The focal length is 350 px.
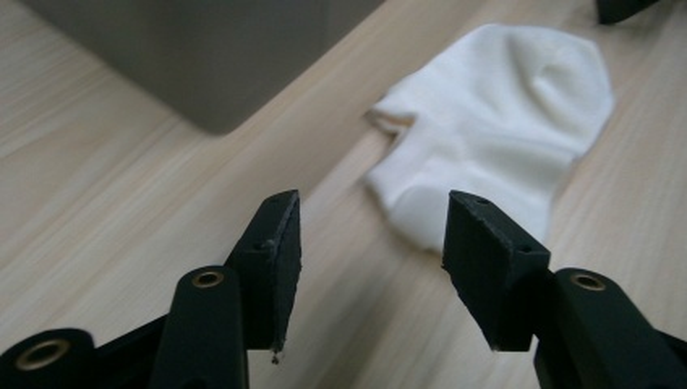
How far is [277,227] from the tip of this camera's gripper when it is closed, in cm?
4.2

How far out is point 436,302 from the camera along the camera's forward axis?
0.130 meters

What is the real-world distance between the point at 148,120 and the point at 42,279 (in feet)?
0.243

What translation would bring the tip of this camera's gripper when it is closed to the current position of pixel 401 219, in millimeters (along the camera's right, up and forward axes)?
(13, -2, 27)

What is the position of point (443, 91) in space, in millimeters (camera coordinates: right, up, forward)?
(49, 51, 173)

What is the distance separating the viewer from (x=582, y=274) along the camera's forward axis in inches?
2.60

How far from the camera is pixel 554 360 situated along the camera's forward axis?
0.064 metres

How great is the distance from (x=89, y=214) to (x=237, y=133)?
0.216 feet

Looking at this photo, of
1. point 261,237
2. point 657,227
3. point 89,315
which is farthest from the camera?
point 657,227

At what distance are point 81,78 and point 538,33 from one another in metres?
0.234

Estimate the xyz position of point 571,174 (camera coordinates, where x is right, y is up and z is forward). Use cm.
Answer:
(10.3, 0.9, 15.9)

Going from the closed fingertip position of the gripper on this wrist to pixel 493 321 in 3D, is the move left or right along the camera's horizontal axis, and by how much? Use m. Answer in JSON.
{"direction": "right", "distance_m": 0.022}

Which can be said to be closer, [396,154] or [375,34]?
[396,154]

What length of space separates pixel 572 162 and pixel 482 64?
6.9 centimetres

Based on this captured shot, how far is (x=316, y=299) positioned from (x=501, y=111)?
12.7 centimetres

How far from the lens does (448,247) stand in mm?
97

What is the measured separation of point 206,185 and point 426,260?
0.094 meters

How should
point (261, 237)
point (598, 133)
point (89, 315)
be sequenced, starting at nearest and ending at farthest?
point (261, 237) < point (89, 315) < point (598, 133)

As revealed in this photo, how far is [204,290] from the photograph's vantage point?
0.062 metres

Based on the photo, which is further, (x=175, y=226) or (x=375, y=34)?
(x=375, y=34)

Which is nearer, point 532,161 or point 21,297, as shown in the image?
point 21,297

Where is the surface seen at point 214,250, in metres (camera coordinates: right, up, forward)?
(-0.049, -0.021, 0.134)

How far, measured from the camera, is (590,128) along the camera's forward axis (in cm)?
17.1

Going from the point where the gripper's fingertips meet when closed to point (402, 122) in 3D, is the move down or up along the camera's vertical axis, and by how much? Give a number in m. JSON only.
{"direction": "up", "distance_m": 0.041}

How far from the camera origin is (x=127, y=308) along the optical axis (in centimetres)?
12.3

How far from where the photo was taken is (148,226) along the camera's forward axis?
0.136 m

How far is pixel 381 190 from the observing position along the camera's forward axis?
0.144 metres
